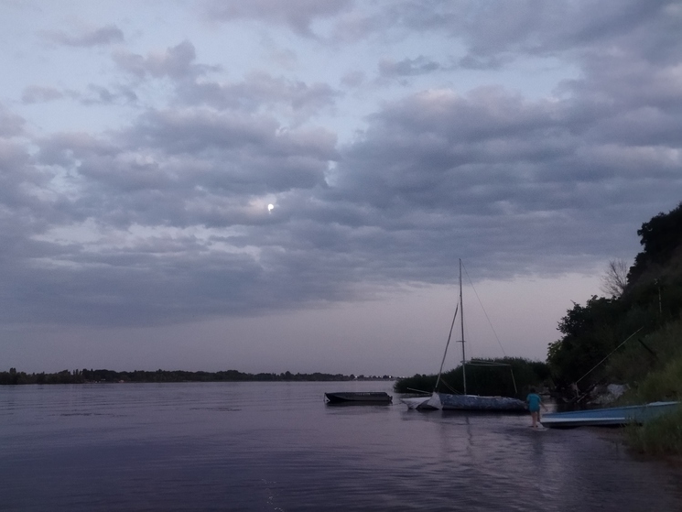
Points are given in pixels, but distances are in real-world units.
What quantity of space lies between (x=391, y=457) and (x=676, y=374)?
37.3 feet

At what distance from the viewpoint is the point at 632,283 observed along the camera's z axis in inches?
2794

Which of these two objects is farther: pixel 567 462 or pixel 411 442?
pixel 411 442

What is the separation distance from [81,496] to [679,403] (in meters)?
17.5

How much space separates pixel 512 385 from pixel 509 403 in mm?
11329

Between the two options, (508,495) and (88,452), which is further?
(88,452)

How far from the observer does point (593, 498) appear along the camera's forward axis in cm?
1530

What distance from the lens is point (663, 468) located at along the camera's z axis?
18.6 metres

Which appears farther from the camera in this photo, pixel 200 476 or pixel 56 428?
pixel 56 428

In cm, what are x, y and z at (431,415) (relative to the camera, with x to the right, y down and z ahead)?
(686, 1205, 5094)

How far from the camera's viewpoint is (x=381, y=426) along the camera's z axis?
40564 millimetres

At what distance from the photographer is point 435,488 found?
17.2 m

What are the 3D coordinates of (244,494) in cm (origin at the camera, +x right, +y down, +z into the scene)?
(-247, 613, 1733)

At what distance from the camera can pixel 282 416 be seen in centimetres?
5234

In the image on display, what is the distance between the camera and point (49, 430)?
41206 mm

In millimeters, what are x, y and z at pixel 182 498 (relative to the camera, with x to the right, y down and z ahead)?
(-3987, 6109, 16950)

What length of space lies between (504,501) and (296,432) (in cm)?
2237

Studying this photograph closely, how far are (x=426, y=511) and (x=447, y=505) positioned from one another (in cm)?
83

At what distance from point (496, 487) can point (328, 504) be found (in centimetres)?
454

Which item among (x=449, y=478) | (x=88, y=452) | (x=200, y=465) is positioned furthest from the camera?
(x=88, y=452)

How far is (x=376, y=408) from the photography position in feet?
212

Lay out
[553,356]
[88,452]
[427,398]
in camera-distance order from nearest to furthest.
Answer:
[88,452] → [427,398] → [553,356]

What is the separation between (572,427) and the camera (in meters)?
33.4
